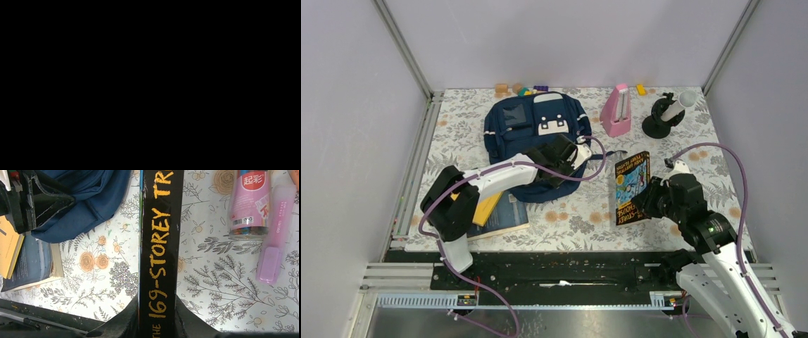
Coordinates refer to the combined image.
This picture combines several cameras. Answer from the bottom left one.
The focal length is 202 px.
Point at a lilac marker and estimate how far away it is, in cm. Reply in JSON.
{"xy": [275, 241], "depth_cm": 23.7}
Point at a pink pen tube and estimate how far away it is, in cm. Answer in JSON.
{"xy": [248, 199], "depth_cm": 22.0}
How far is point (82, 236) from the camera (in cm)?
40.2
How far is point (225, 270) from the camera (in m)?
0.278
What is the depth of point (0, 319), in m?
0.556
